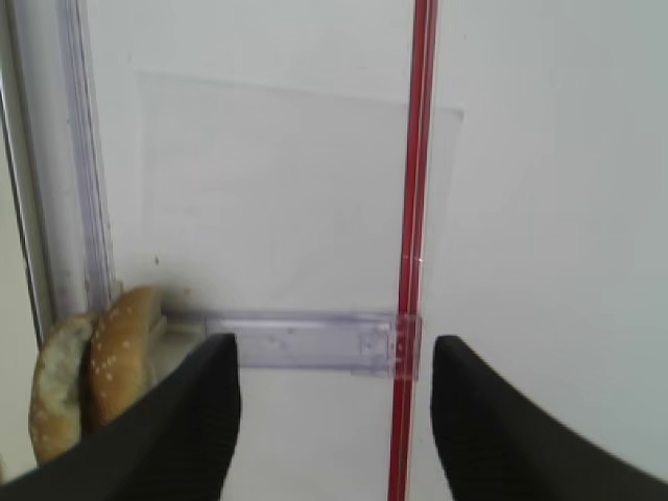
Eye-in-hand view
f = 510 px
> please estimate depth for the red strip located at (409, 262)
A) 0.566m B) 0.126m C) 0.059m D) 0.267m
D
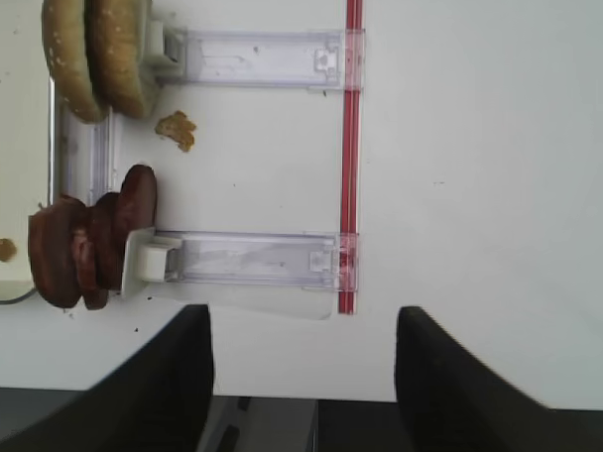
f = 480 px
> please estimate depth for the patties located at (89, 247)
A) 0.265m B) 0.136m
A
